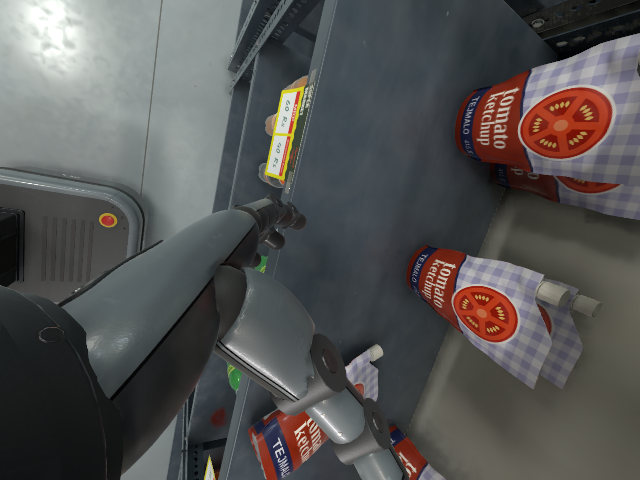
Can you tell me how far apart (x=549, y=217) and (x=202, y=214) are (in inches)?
47.24

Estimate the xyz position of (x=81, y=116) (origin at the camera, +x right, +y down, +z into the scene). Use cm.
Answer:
(-85.0, -44.0, 94.5)

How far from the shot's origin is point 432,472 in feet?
1.499

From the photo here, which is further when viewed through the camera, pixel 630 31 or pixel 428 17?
pixel 630 31

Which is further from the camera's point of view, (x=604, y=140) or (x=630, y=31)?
(x=630, y=31)

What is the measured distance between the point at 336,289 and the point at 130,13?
47.93 inches

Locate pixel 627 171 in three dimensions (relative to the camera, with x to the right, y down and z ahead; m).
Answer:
(0.294, -0.066, 0.254)

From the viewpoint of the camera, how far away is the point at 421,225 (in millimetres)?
411

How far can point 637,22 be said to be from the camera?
360 mm

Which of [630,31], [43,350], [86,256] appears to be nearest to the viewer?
[43,350]

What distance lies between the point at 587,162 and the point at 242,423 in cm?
53.2

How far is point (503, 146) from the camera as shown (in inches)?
13.10

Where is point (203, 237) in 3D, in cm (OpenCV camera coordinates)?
(-4.0, -0.1, 9.1)

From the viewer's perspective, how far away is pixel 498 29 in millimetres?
359

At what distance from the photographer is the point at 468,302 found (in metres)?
0.342

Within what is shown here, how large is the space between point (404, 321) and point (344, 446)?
0.391m

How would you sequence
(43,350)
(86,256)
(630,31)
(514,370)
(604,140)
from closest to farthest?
(43,350) → (604,140) → (514,370) → (630,31) → (86,256)

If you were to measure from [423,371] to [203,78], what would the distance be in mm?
1248

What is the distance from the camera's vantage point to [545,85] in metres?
0.287

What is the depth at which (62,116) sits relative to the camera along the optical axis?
36.41 inches

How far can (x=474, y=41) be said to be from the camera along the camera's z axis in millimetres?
349

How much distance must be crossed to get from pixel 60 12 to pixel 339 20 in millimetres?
1147
